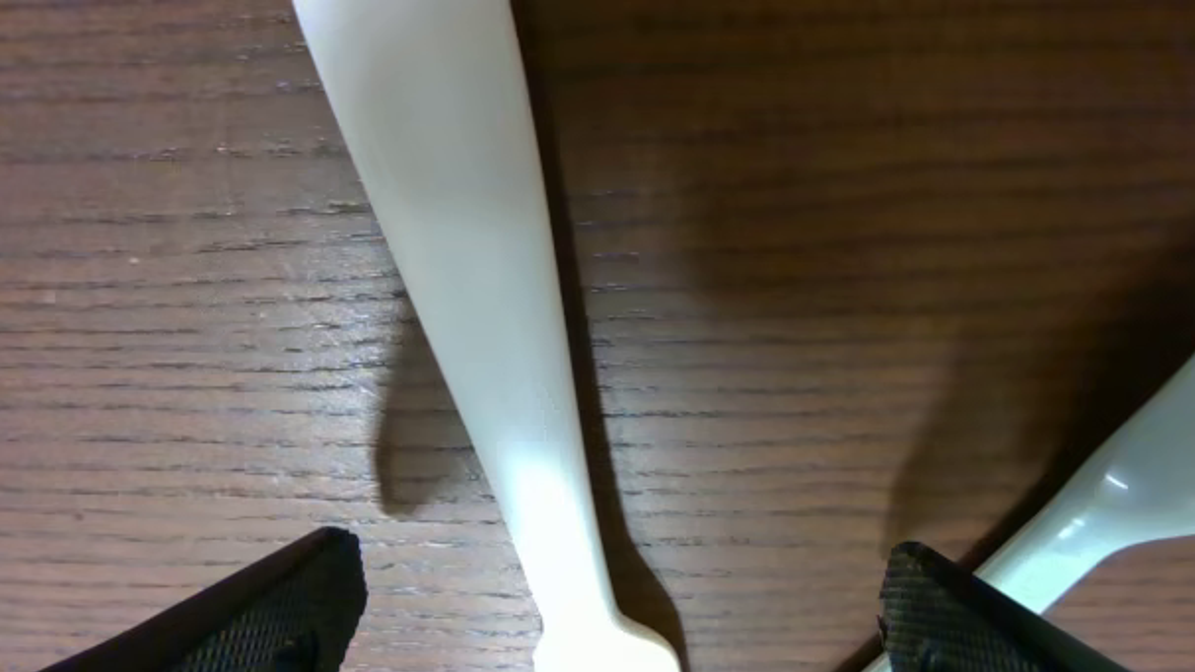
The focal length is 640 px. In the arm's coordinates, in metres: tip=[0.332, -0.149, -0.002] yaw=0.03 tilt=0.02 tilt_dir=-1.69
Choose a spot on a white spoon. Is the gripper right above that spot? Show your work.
White spoon: at (1160, 485)
Where the gripper would land: (616, 551)
Error right in the image: about 0.075 m
Error up in the image: about 0.019 m
Image right, in the arm's axes = (cos(yaw), sin(yaw)) = (cos(0.03), sin(0.03)) = (1.000, 0.030)
Image up, in the arm's axes = (-sin(yaw), cos(yaw)) = (-0.030, 1.000)
Move = error right * image right + error up * image up = 0.075 * (1.000, 0.030) + 0.019 * (-0.030, 1.000) = (0.074, 0.021) m
Goal = tip + move = (0.332, -0.149) + (0.074, 0.021) = (0.406, -0.128) m
Length of the move = sqrt(0.074^2 + 0.021^2) = 0.077 m
Lined up (within 0.02 m)? 0.077 >= 0.02, so no
